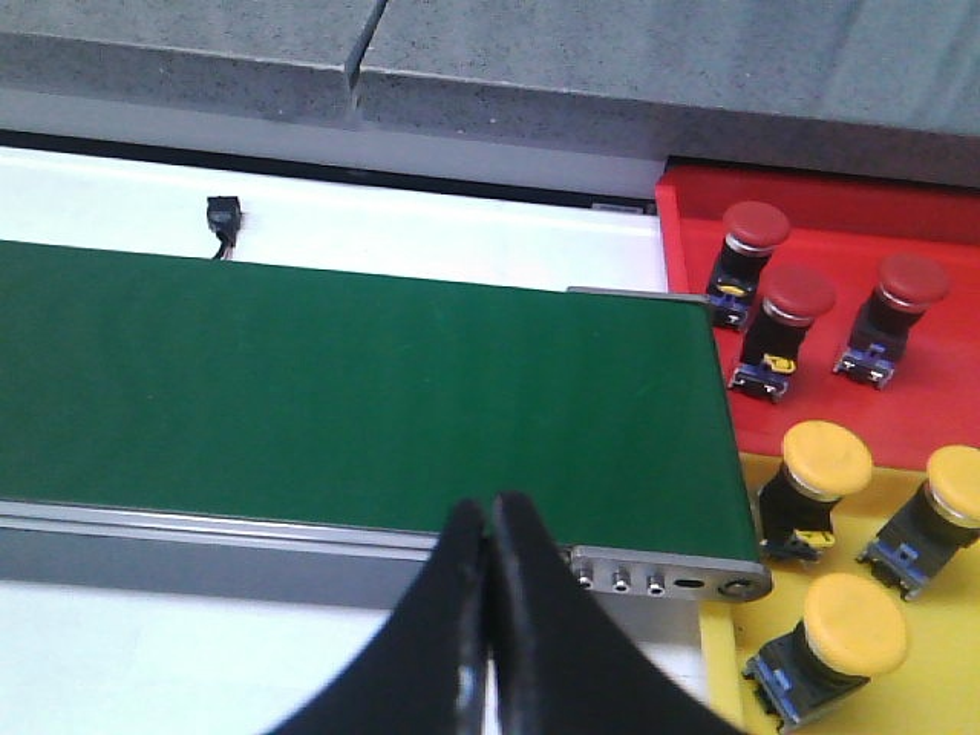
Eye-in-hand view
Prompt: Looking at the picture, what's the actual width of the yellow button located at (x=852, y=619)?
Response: Around 0.035 metres.

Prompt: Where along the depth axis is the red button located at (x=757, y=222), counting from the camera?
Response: Around 0.435 metres.

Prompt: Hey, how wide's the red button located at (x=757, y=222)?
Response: Around 0.037 metres.

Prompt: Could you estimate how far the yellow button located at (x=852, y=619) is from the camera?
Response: Around 0.275 metres.

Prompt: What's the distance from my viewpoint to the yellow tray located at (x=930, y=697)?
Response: Around 0.333 metres.

